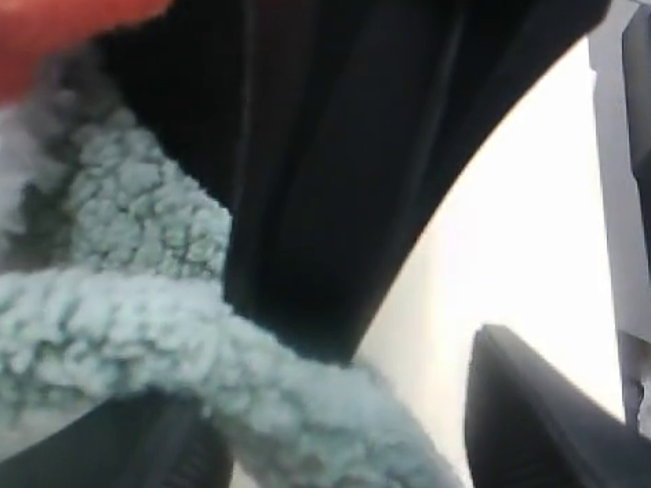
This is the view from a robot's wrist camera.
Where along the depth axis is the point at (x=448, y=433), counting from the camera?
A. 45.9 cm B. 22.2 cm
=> B. 22.2 cm
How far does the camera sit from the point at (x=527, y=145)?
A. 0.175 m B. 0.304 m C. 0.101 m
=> B. 0.304 m
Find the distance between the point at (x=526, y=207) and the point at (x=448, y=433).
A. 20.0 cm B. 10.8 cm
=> B. 10.8 cm
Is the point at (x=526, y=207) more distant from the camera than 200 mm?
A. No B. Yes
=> B. Yes
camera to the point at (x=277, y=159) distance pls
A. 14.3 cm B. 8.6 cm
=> B. 8.6 cm
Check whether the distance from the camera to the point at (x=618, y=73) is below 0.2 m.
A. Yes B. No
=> B. No
